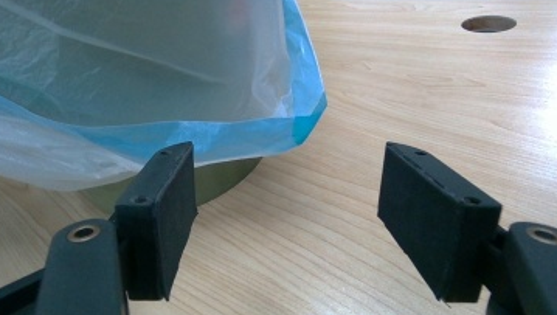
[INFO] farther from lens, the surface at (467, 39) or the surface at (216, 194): The surface at (467, 39).
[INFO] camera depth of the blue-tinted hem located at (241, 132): 17 cm.
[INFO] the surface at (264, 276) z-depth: 18 cm.
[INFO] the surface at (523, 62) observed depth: 30 cm.
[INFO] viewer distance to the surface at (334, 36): 42 cm.
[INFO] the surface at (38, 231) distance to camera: 23 cm.
